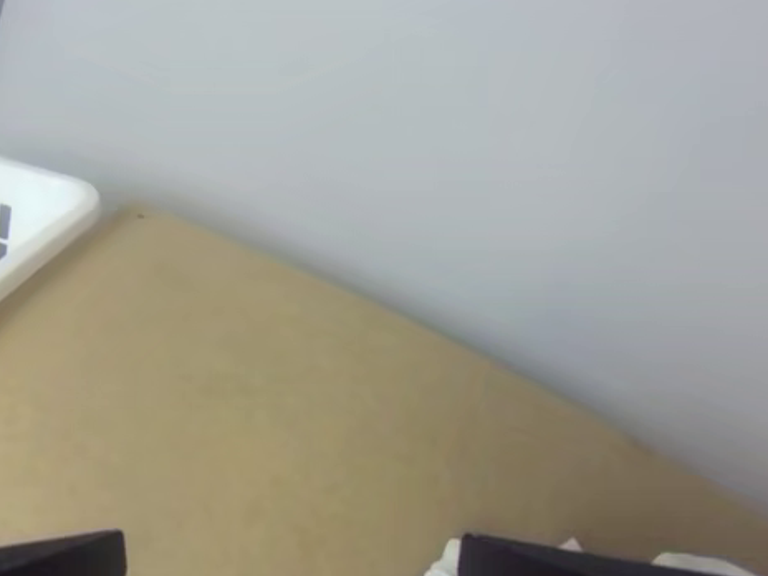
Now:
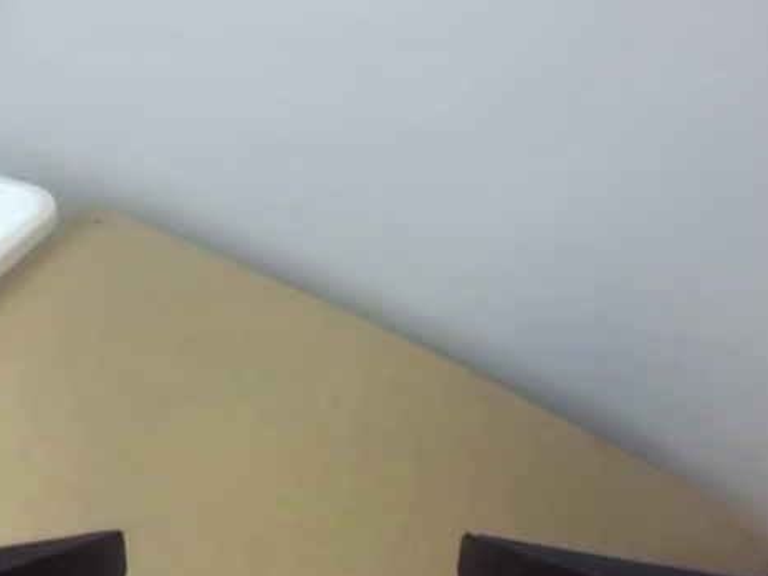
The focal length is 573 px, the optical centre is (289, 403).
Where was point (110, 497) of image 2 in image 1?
[143, 488]
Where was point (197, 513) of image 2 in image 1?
[239, 502]
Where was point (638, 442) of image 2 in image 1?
[664, 447]
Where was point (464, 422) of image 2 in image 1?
[497, 421]
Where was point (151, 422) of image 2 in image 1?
[193, 412]
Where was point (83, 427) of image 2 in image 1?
[125, 415]
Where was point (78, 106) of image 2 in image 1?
[115, 103]
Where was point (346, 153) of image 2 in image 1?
[382, 153]
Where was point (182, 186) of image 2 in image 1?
[218, 183]
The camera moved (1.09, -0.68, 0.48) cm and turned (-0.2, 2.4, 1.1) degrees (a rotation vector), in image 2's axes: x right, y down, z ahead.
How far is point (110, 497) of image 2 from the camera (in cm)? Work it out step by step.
Match in image 1: (143, 488)
Lens distortion: too large to triangulate
Estimated depth ~ 30.9 cm
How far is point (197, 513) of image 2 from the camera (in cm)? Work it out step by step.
Match in image 1: (239, 502)
Lens distortion: small
Corrected for the turn = (239, 502) rotated by (0.2, -2.4, -1.1) degrees = (217, 502)
Shift in x = 217 - 197 = 20 px
Pixels from centre = 217 - 289 = -72 px
Depth = (focal length * move right - pixels from centre * move ahead) / shift = (573 * 1.09 - (-72) * 0.48) / 20 = (624.57 - (-34.56)) / 20 = 659.13 / 20 = 33.0 cm
